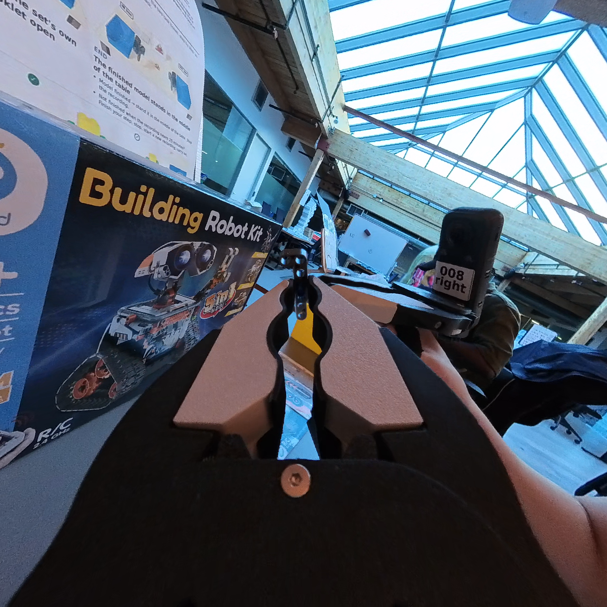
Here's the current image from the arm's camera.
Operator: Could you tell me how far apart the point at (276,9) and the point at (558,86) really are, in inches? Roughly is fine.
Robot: 187
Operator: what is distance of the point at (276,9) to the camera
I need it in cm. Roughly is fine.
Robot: 338
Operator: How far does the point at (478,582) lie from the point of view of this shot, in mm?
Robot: 39
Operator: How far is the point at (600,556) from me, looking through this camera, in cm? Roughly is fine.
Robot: 23
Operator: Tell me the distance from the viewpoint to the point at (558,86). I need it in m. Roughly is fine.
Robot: 4.29
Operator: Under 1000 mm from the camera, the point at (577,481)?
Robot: No.
